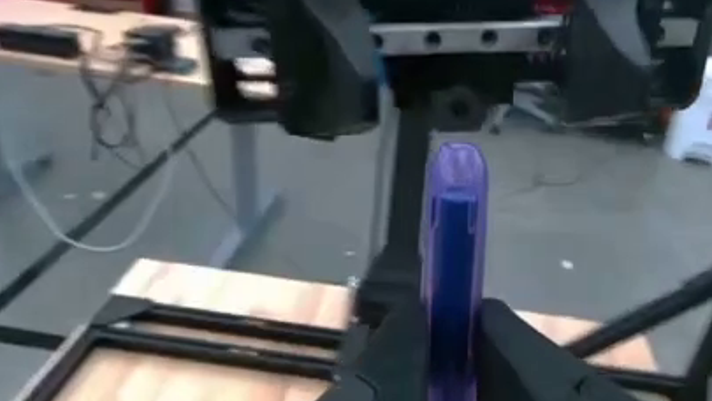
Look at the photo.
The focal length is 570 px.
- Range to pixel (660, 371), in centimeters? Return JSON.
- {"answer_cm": 69.6}
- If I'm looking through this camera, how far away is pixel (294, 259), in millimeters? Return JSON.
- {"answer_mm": 2400}
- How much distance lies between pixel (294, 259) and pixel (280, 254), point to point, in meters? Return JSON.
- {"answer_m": 0.073}
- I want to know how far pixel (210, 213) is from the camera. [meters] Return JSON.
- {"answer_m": 2.693}
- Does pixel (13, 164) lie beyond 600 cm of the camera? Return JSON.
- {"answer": false}
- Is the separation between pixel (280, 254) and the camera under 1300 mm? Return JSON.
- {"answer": false}
